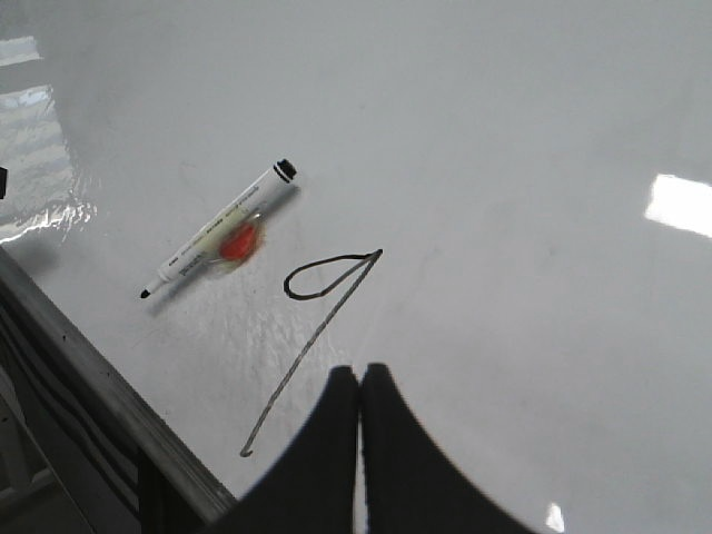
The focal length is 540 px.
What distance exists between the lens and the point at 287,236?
0.368 metres

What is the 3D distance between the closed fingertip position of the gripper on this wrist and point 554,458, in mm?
169

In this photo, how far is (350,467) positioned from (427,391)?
0.218 m

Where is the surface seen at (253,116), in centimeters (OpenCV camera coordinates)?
(-8.4, -10.9, 42.7)

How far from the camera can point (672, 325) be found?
0.248 metres

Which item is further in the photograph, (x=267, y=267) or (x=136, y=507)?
(x=136, y=507)

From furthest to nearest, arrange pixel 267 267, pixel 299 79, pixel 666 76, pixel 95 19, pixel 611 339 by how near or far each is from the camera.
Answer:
pixel 95 19 > pixel 299 79 > pixel 267 267 > pixel 666 76 > pixel 611 339

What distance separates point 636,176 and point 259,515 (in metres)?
0.272

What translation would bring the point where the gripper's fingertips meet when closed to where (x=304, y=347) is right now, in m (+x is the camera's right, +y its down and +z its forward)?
(-0.035, 0.024, 0.214)

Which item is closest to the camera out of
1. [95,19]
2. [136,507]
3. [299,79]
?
[299,79]

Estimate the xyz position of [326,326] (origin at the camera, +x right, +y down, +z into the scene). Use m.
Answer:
(-0.021, 0.043, 0.329)

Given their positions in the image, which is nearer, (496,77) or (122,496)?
(496,77)

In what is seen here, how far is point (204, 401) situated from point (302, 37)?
11.21 inches

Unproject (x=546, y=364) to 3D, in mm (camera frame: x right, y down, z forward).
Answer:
(90, 53, 265)

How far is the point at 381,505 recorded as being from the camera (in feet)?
0.216

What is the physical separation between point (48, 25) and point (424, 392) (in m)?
0.632

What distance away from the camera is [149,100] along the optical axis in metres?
0.496

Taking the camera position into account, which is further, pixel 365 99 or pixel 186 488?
pixel 365 99

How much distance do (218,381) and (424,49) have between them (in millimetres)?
259

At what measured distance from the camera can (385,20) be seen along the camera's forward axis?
0.400 m

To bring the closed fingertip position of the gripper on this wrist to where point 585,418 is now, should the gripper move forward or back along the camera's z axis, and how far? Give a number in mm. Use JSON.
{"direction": "forward", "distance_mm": 132}

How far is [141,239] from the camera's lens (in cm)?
43.1

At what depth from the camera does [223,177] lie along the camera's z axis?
0.417m

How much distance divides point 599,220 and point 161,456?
0.288 meters

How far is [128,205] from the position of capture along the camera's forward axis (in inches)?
17.90

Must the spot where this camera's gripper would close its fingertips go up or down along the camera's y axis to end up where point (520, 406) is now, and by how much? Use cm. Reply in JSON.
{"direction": "down", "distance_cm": 4.1}

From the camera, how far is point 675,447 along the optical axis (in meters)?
0.230
